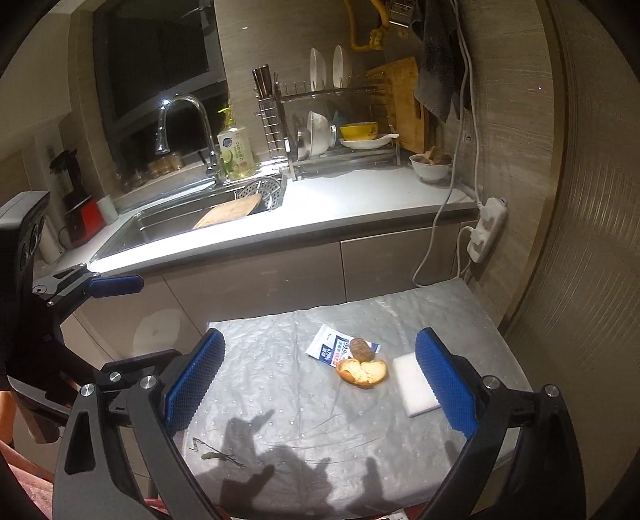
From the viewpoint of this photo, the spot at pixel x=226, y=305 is 603mm away.
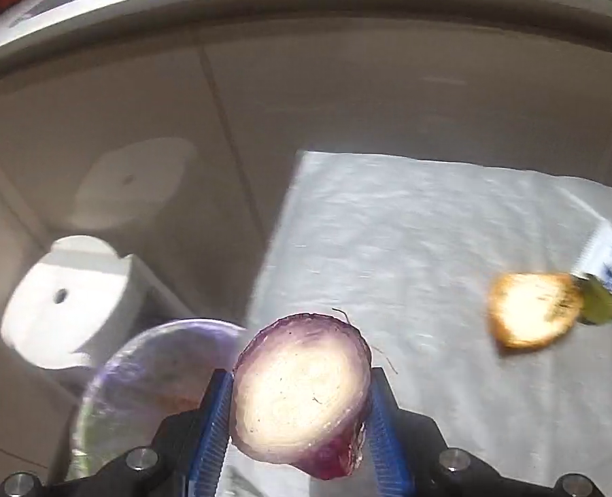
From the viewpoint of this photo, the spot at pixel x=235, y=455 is 220mm away.
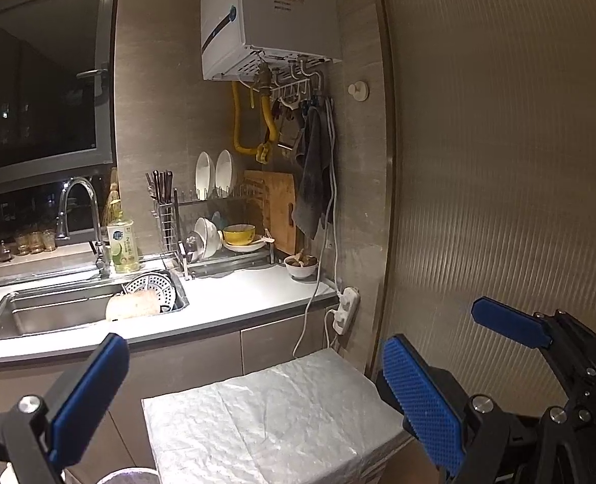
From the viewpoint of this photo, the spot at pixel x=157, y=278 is 1132mm away.
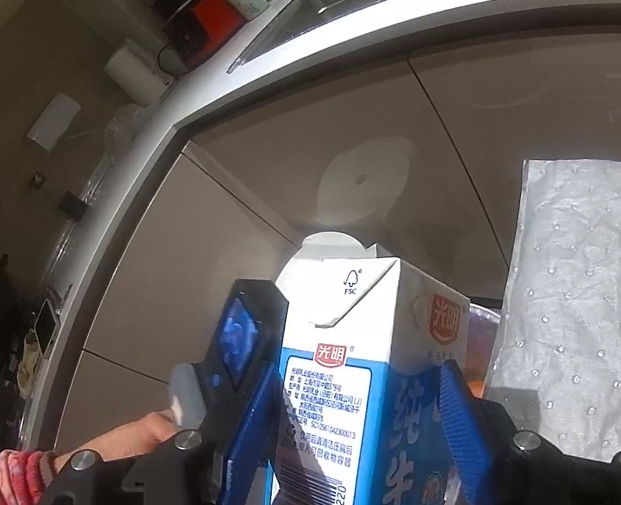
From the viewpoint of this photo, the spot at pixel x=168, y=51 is 1037mm away.
